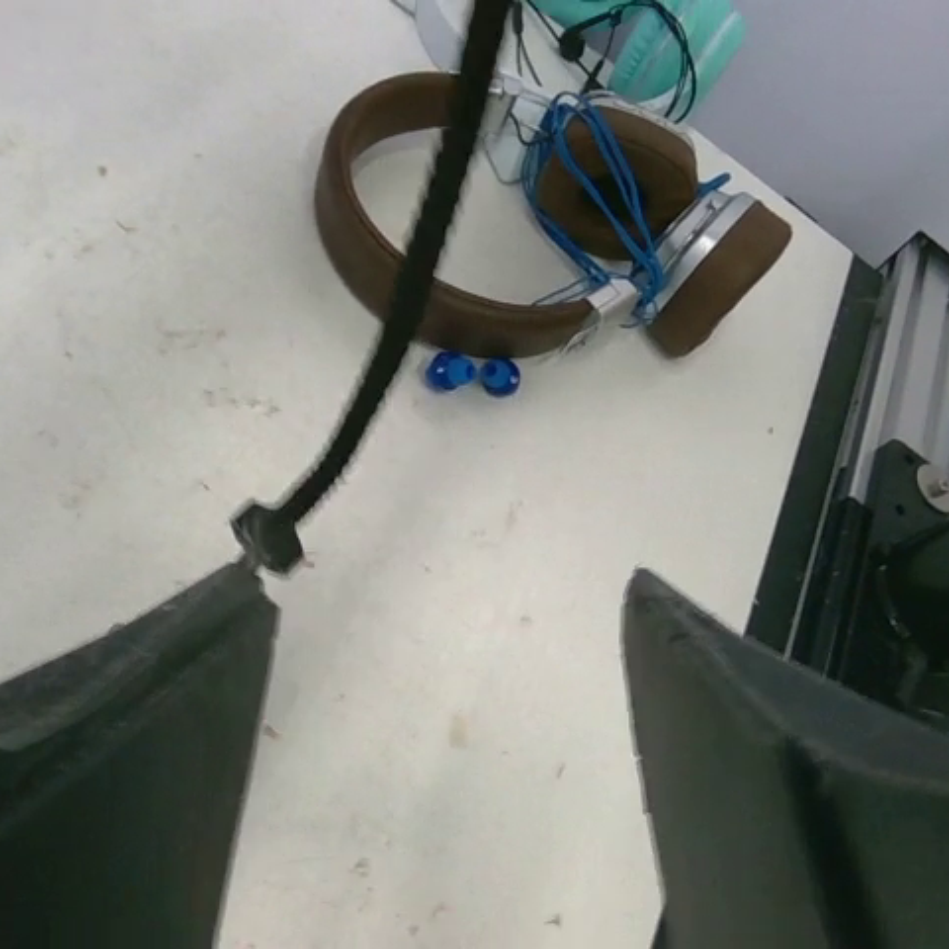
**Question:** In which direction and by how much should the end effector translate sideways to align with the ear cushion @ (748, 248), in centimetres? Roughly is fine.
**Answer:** 13 cm to the right.

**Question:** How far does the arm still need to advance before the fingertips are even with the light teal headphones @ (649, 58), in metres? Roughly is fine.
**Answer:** Approximately 0.40 m.

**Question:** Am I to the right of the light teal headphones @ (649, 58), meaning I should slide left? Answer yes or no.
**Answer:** No.

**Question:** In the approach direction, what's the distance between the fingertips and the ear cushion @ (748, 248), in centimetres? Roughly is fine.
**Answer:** Approximately 25 cm.

